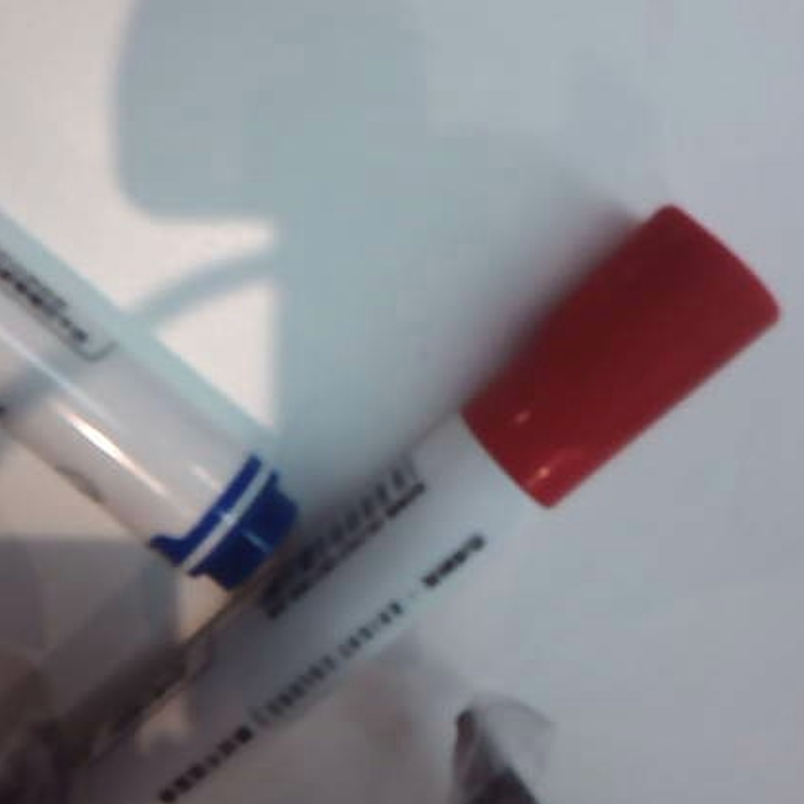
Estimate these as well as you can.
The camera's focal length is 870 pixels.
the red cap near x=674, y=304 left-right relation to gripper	right
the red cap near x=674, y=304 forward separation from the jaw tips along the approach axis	1.9 centimetres
